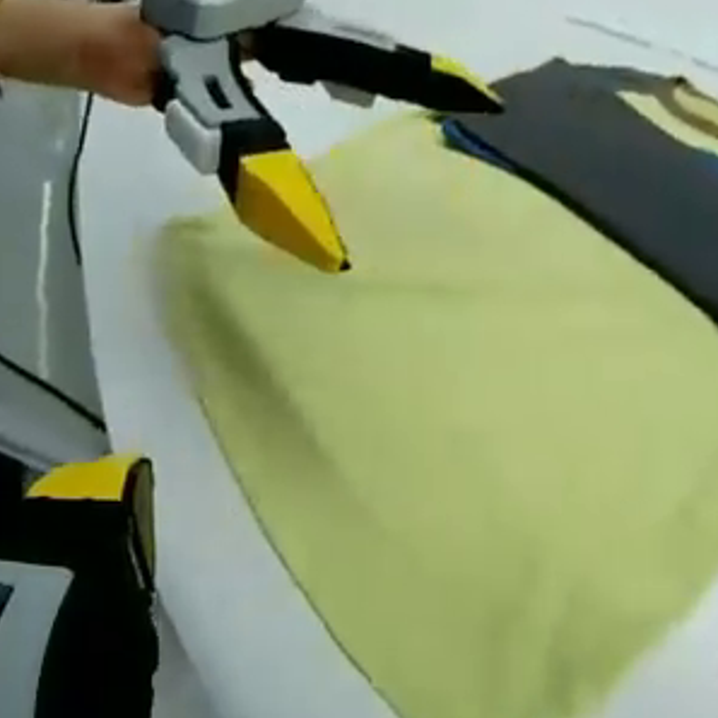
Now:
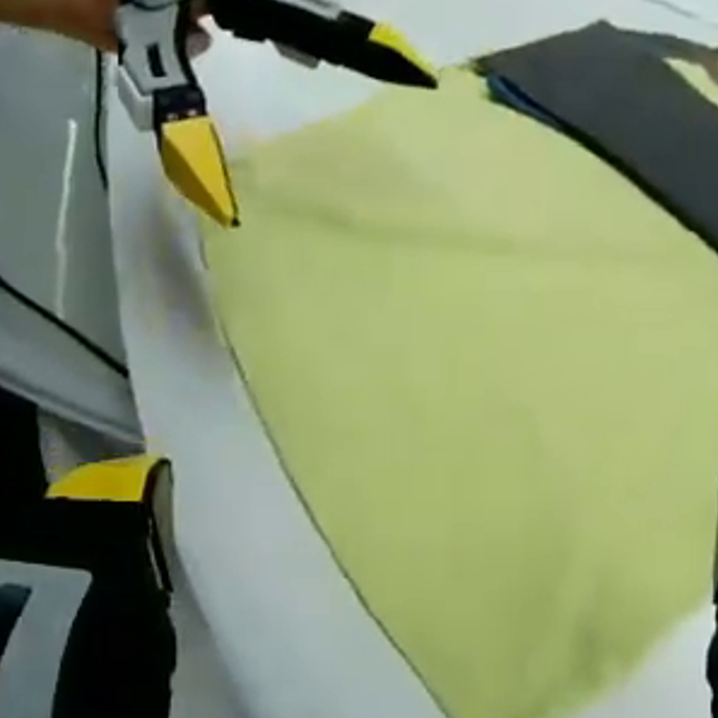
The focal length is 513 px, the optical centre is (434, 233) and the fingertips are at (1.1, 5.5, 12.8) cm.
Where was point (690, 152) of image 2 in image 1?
[643, 186]
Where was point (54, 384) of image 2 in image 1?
[38, 443]
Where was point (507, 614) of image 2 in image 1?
[477, 645]
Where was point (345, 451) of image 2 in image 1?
[313, 495]
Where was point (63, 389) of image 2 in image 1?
[47, 447]
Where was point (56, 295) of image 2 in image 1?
[39, 351]
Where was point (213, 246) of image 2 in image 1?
[185, 303]
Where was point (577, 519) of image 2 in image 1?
[542, 551]
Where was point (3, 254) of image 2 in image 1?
out of view
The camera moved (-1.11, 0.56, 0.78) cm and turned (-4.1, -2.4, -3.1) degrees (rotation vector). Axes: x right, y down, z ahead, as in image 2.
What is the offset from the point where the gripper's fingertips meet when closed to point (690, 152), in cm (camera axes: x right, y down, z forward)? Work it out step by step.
Same point in image 1: (643, 186)
Lens distortion: too large to triangulate
Depth by eye: about 28.0 cm
Right of the camera: about 15.4 cm
Down from the camera: about -4.9 cm
Offset = (right, down, depth) - fingertips = (15.4, -4.9, 28.0) - (1.1, 5.5, 12.8) = (14.3, -10.4, 15.2) cm
Is that point where the fingertips would close? no
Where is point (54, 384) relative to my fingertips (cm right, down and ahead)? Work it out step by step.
Same point in image 1: (38, 443)
Lens distortion: too large to triangulate
Depth by eye: about 18.0 cm
Right of the camera: about -17.5 cm
Down from the camera: about 6.9 cm
Offset = (right, down, depth) - fingertips = (-17.5, 6.9, 18.0) - (1.1, 5.5, 12.8) = (-18.6, 1.4, 5.2) cm
Is that point where the fingertips would close? no
